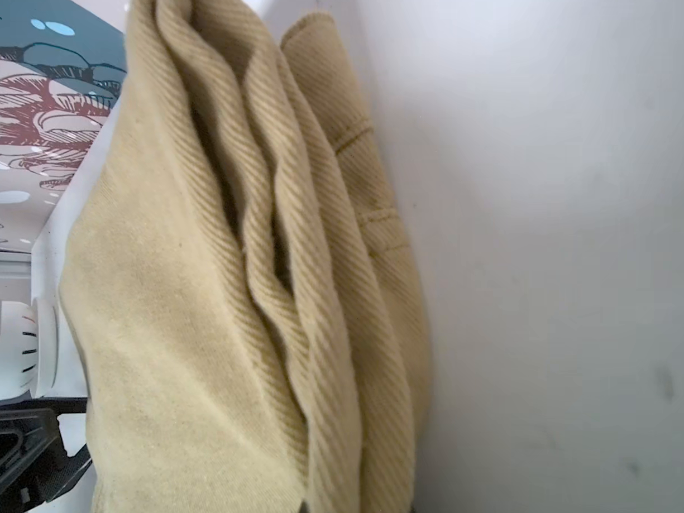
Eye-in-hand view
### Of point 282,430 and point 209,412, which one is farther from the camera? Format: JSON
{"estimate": "point 209,412"}

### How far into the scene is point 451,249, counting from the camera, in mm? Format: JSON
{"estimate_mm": 87}

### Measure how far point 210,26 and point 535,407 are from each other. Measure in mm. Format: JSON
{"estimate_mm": 113}

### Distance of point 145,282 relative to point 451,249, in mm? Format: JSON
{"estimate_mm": 119}

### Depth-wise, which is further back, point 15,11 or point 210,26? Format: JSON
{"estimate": "point 15,11"}

